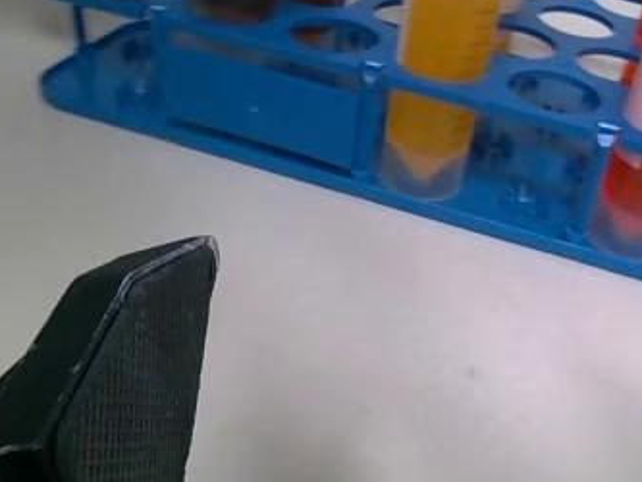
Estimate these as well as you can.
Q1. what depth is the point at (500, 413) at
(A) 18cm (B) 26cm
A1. (A)

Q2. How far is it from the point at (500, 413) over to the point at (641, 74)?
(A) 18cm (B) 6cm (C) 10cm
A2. (C)

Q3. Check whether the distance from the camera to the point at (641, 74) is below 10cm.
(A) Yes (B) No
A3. (B)

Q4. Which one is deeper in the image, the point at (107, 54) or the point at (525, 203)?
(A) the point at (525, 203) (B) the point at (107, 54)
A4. (B)

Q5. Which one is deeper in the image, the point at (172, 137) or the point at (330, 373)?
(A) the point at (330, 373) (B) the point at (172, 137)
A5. (B)

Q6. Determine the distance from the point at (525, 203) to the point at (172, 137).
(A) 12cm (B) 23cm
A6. (A)

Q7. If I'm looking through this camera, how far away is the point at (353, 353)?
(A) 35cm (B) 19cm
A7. (B)

